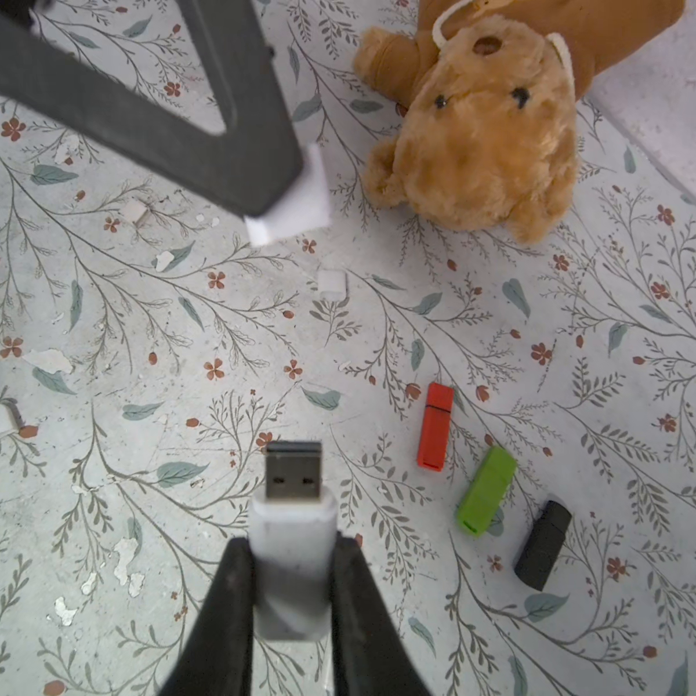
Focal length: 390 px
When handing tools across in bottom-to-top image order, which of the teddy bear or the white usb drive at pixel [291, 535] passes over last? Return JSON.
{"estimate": "the teddy bear"}
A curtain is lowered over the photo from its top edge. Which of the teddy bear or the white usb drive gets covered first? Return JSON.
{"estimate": "the teddy bear"}
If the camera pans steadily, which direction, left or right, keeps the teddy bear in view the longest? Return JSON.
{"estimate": "right"}
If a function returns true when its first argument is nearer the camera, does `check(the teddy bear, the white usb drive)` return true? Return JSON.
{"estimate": "no"}
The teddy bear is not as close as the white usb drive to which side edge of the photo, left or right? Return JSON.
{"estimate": "left"}
